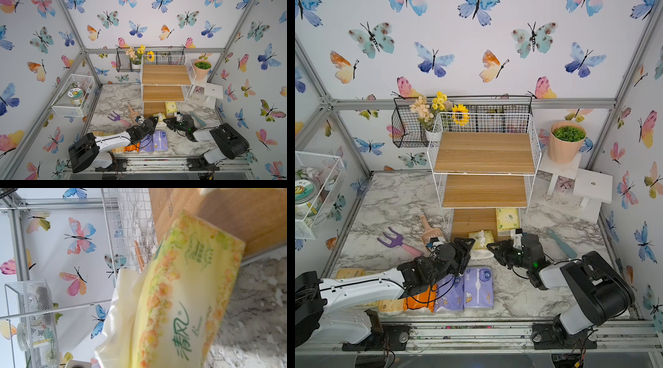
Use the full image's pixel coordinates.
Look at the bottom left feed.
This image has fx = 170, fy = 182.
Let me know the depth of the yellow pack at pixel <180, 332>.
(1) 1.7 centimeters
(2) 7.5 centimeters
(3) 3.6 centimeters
2
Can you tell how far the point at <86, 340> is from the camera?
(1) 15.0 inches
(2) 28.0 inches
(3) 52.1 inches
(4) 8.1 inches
2
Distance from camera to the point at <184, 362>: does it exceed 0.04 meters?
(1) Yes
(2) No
1
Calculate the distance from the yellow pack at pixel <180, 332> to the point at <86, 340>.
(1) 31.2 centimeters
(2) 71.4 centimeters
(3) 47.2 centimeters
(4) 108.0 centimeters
2
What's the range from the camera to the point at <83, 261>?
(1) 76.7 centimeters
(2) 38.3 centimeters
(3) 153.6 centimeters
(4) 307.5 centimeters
1
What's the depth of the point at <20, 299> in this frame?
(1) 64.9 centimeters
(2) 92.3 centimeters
1
